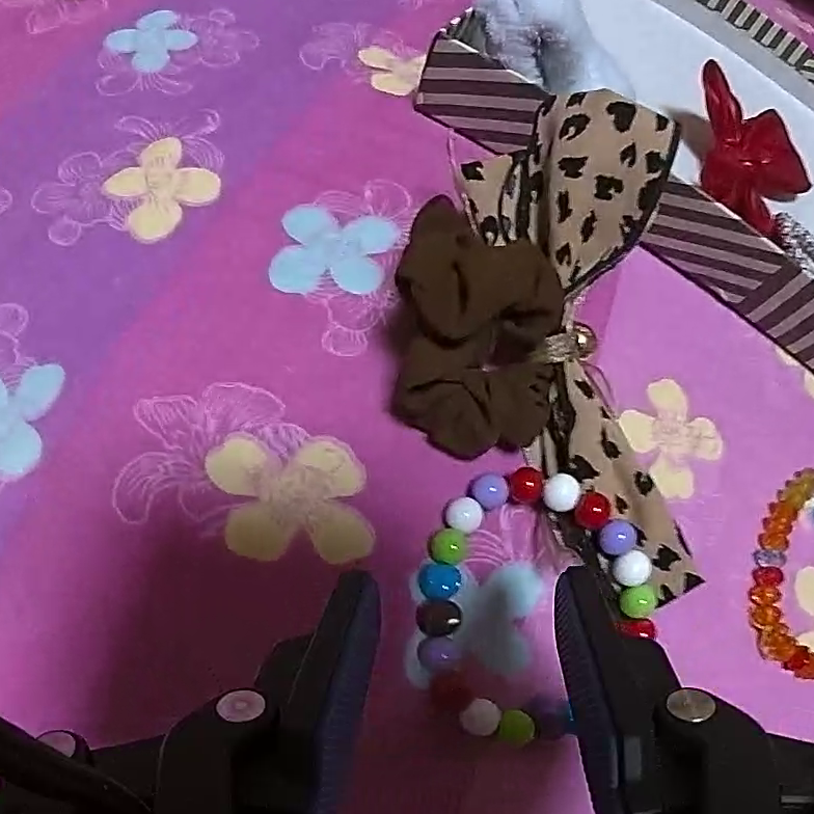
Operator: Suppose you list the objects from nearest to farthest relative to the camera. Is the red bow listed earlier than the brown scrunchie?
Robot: No.
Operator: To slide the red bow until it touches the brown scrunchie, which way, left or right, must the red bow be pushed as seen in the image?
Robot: Left.
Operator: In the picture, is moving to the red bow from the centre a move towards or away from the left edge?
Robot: Away from.
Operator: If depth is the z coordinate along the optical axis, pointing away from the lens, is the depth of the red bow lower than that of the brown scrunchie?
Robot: No.
